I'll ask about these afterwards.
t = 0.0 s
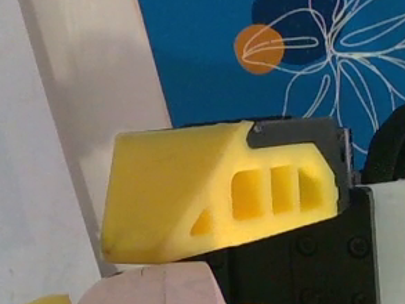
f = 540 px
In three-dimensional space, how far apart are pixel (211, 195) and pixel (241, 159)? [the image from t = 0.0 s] 1 centimetre
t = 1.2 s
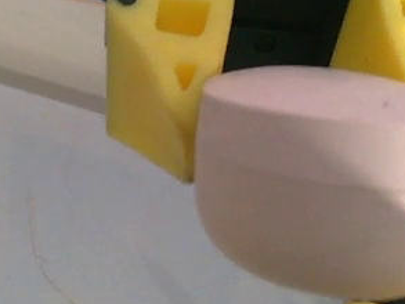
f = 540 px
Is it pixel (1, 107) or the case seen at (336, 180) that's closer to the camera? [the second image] the case seen at (336, 180)
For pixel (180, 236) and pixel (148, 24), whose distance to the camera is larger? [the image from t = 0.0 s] pixel (148, 24)
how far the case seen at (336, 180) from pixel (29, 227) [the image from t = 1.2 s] 48 centimetres
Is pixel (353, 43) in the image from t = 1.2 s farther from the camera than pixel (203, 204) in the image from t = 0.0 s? yes
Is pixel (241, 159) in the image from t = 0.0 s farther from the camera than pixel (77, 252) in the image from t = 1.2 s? no
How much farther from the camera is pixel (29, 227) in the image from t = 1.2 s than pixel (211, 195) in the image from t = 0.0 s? 40 centimetres
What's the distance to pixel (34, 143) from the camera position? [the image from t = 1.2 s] 62 centimetres
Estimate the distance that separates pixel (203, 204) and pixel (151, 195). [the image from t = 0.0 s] 1 centimetre
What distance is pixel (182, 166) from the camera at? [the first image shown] 12 centimetres
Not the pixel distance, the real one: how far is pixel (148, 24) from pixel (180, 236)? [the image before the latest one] 62 centimetres
